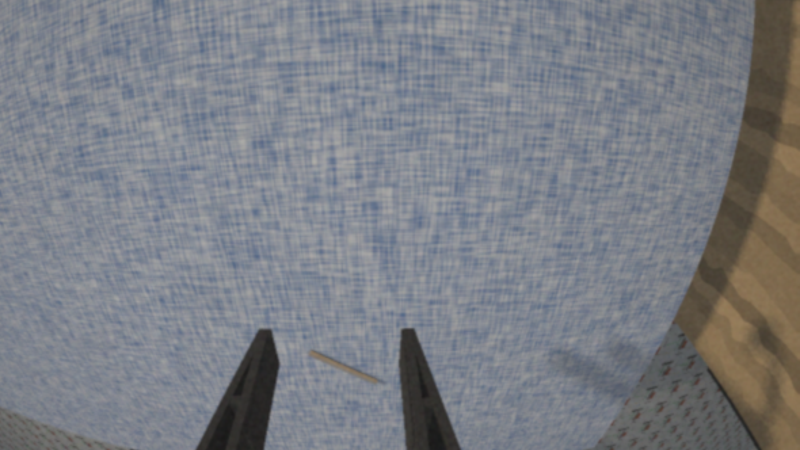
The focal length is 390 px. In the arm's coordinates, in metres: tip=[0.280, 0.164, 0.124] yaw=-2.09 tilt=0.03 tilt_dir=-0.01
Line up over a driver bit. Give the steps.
Driver bit: at (342, 366)
Where the gripper would land: (347, 232)
Offset right in the picture ≈ -0.007 m
Offset up in the picture ≈ -0.096 m
Picture right, in the arm's axes = (cos(yaw), sin(yaw)) = (cos(-2.09), sin(-2.09)) = (-0.496, -0.868)
Picture up, in the arm's axes = (-sin(yaw), cos(yaw)) = (0.868, -0.496)
Move = offset right · picture right + offset up · picture up = -0.007 · (-0.496, -0.868) + (-0.096) · (0.868, -0.496) = (-0.080, 0.054) m
Goal = tip + move = (0.280, 0.164) + (-0.080, 0.054) = (0.200, 0.218) m
Distance to move = √((-0.080)² + 0.054²) = 0.097 m
Lined up before moving (within 0.02 m)? 0.097 ≥ 0.02, so no
